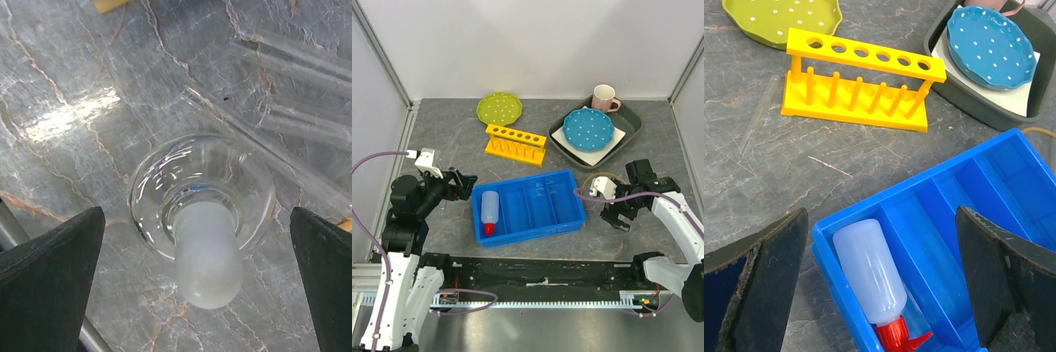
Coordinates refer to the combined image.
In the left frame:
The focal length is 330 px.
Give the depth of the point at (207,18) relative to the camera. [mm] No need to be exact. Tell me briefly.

175 millimetres or so.

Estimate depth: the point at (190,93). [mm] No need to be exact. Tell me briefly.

It's roughly 193 millimetres from the lens.

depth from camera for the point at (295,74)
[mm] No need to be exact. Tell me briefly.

Somewhere near 187 millimetres.

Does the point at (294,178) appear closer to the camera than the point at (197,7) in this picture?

No.

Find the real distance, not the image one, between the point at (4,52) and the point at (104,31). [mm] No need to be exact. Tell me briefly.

57 millimetres or so.

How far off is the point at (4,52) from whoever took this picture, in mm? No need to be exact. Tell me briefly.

The point at (4,52) sits about 186 millimetres away.

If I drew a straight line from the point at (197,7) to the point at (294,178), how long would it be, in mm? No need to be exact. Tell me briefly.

I get 122 millimetres.

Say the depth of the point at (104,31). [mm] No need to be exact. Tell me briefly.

Approximately 180 millimetres.

